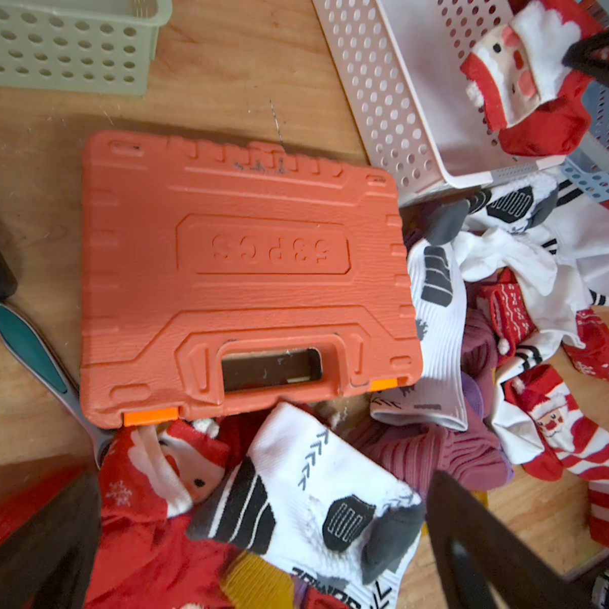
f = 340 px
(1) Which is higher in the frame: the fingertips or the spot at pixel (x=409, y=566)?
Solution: The fingertips.
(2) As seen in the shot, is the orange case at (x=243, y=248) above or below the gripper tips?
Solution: Above.
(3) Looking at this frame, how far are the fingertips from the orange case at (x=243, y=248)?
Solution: Around 7.0in.
